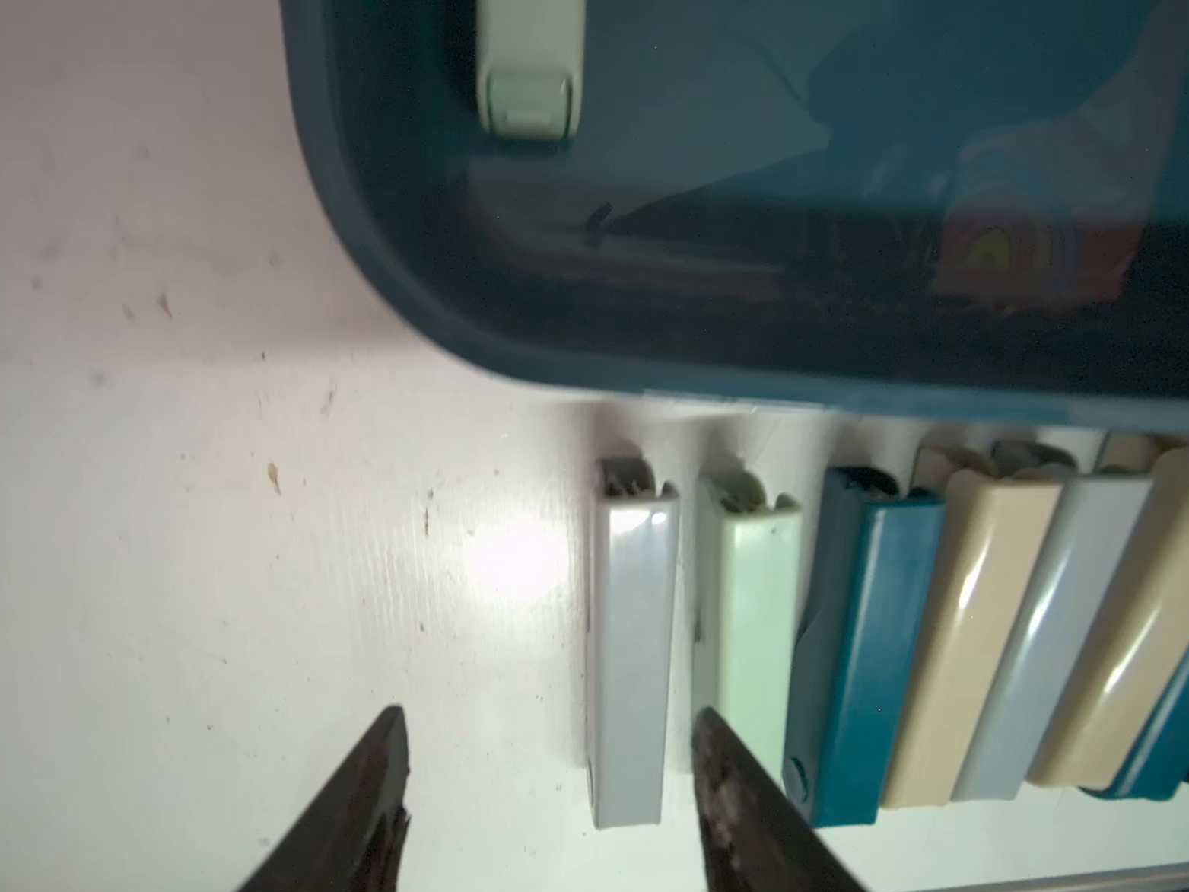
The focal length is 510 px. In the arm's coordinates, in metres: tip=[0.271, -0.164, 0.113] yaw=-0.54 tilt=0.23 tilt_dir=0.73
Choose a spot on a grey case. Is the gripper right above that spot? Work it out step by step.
Grey case: pixel (631, 648)
Spot straight below the gripper: (522, 522)
Error right in the picture ≈ 0.035 m
Error up in the picture ≈ -0.031 m
Picture right, in the arm's axes = (cos(yaw), sin(yaw)) = (cos(-0.54), sin(-0.54)) = (0.858, -0.514)
Picture up, in the arm's axes = (-sin(yaw), cos(yaw)) = (0.514, 0.858)
Move = error right * picture right + error up * picture up = 0.035 * (0.858, -0.514) + (-0.031) * (0.514, 0.858) = (0.014, -0.045) m
New position = tip + move = (0.271, -0.164) + (0.014, -0.045) = (0.285, -0.209) m
Length of the move = sqrt(0.014^2 + (-0.045)^2) = 0.047 m
Lined up (within 0.02 m)? 0.047 >= 0.02, so no
